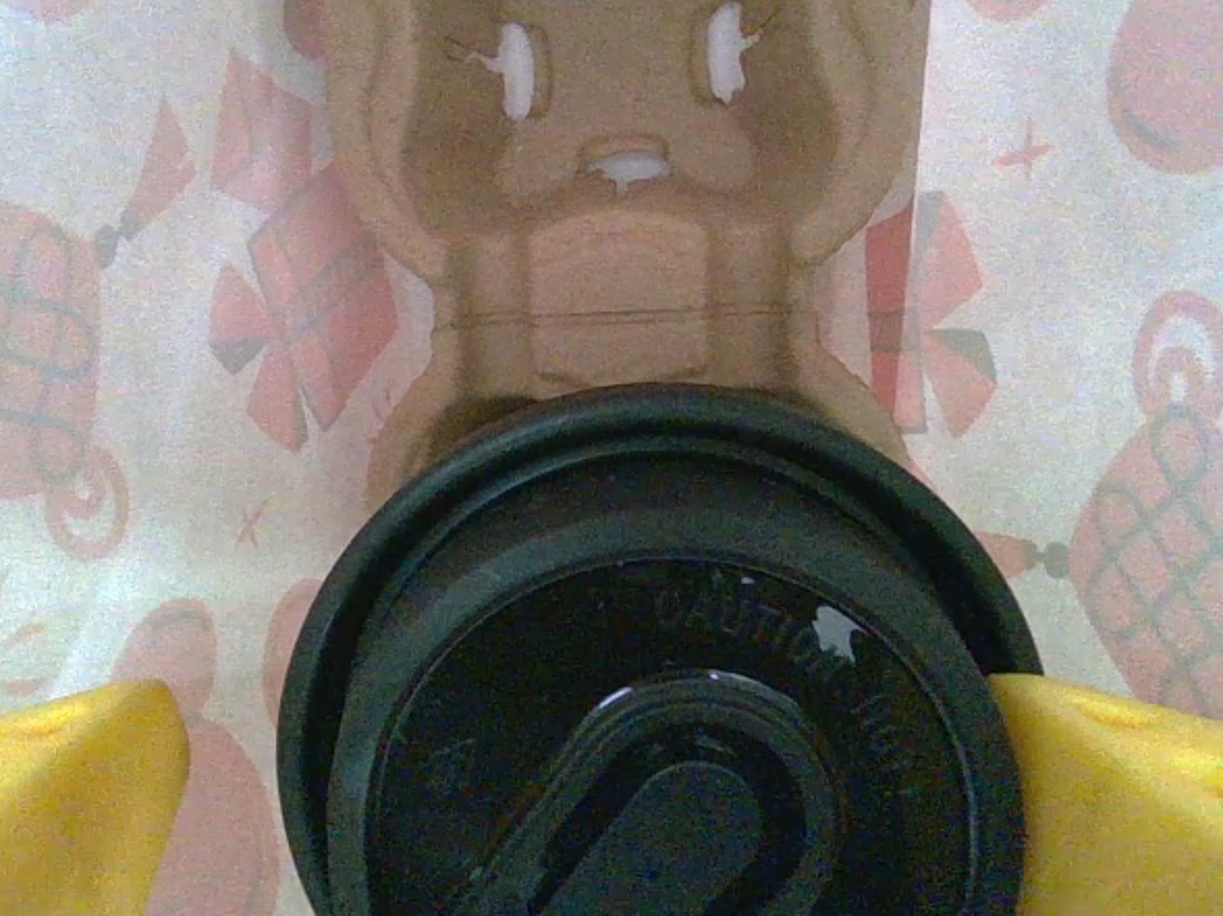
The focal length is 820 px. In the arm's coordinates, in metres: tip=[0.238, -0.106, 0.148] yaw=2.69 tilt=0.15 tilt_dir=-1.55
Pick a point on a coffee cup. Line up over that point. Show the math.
Coffee cup: pixel (653, 655)
Going straight down, the gripper lands at: (573, 720)
Offset right in the picture ≈ 0.010 m
Offset up in the picture ≈ 0.015 m
Picture right, in the arm's axes = (cos(yaw), sin(yaw)) = (cos(2.69), sin(2.69)) = (-0.900, 0.436)
Picture up, in the arm's axes = (-sin(yaw), cos(yaw)) = (-0.436, -0.900)
Move = offset right · picture right + offset up · picture up = 0.010 · (-0.900, 0.436) + 0.015 · (-0.436, -0.900) = (-0.016, -0.009) m
New position = tip + move = (0.238, -0.106) + (-0.016, -0.009) = (0.222, -0.115) m
Length of the move = √((-0.016)² + (-0.009)²) = 0.018 m
Lined up before the move (within 0.02 m)? 0.018 < 0.02, so yes
